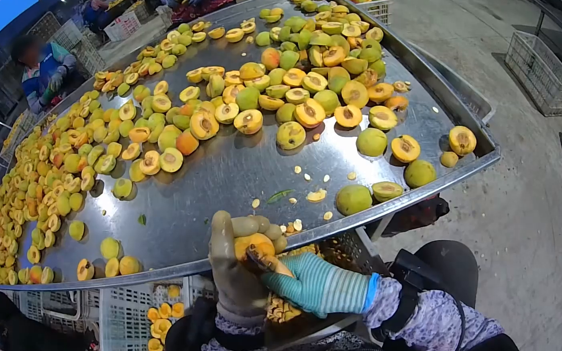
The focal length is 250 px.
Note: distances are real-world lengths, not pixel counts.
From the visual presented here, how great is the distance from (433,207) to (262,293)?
53.2 cm

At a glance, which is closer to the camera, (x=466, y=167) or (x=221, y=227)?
(x=221, y=227)

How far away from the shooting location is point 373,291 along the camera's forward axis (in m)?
0.245

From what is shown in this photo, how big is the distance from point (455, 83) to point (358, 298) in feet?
3.039

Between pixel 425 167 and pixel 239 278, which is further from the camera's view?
pixel 425 167

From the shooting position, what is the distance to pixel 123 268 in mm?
433

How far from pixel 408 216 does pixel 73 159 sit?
1063 millimetres

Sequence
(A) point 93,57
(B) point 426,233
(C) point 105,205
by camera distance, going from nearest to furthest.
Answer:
1. (C) point 105,205
2. (B) point 426,233
3. (A) point 93,57

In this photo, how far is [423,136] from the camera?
18.93 inches

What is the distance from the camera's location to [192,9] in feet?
3.567

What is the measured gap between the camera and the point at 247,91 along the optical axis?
22.77 inches

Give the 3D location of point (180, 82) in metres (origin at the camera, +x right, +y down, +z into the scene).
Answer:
(-0.345, -0.321, 0.760)

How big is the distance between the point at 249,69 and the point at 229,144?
0.207 m

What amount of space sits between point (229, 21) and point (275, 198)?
94.3cm

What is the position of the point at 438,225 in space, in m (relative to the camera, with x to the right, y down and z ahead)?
(0.570, 0.184, 0.751)

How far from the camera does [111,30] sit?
2.372 m

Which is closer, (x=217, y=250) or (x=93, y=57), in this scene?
(x=217, y=250)

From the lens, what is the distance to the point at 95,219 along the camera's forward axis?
538 millimetres

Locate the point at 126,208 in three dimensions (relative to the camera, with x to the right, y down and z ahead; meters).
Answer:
(-0.387, 0.084, 0.532)

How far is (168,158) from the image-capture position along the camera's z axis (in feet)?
1.767

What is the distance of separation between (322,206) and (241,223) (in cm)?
20.4

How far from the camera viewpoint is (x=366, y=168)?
46.9cm

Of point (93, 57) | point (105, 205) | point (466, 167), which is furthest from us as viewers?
point (93, 57)
